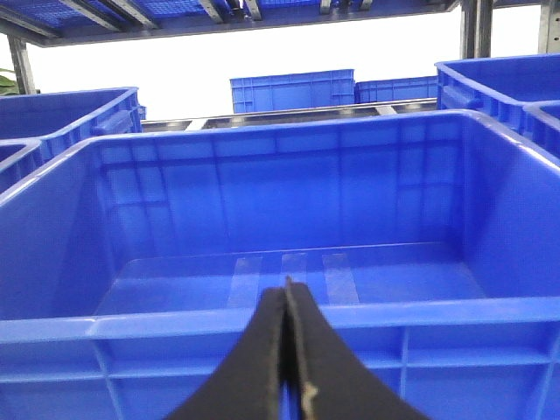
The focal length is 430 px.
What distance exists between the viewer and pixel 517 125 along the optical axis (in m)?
0.480

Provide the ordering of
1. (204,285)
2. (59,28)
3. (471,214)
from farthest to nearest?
(59,28)
(204,285)
(471,214)

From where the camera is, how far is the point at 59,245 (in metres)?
0.401

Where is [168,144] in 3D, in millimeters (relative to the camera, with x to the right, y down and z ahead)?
(-120, -61, 477)

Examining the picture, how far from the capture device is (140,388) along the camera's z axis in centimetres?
20.7

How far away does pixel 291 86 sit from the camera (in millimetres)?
1486

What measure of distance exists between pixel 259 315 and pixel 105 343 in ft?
0.427

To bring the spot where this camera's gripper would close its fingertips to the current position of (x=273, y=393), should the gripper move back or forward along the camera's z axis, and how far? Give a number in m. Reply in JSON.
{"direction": "back", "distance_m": 0.048}

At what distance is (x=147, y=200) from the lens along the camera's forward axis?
1.662 feet

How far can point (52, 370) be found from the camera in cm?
20.1

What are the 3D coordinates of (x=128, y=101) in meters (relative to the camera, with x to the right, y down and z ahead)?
(-0.249, -0.164, 0.724)

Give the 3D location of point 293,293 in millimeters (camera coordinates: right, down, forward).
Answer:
(4, 23, 106)

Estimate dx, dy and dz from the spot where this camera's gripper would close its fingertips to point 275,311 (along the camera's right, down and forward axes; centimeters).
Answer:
(-0.3, -0.7, -2.0)

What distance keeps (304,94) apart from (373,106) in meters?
0.416

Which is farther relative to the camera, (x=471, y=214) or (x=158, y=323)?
(x=471, y=214)

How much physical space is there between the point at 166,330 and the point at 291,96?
1.373 m

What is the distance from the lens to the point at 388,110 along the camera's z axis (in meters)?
1.070

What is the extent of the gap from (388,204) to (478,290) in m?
0.130

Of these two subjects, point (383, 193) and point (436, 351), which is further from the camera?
point (383, 193)

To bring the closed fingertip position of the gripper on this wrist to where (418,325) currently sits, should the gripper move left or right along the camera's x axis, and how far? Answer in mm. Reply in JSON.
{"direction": "right", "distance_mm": 57}

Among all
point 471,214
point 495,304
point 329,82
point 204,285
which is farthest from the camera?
point 329,82

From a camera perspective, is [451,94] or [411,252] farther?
[451,94]

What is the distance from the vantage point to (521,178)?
1.146 ft

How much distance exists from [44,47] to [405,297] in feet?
7.192

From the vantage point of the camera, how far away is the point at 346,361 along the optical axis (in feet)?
0.252

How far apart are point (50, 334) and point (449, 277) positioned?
390 mm

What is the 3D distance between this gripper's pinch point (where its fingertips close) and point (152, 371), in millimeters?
113
